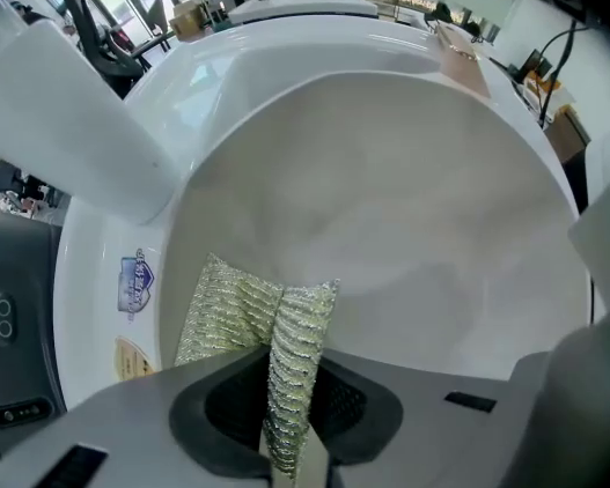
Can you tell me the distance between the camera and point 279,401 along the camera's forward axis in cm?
6.6

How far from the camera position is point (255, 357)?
7.6cm

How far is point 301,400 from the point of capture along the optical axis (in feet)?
0.22

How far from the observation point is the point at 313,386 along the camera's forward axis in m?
0.07

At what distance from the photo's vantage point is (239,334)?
0.09 metres

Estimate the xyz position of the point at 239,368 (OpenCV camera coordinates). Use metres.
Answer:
(-0.029, 0.057, 0.065)

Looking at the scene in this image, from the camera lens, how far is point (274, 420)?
0.211 ft

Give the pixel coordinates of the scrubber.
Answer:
[256,310]

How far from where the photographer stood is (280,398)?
67 mm

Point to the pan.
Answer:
(406, 219)

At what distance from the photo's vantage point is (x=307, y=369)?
0.07 meters
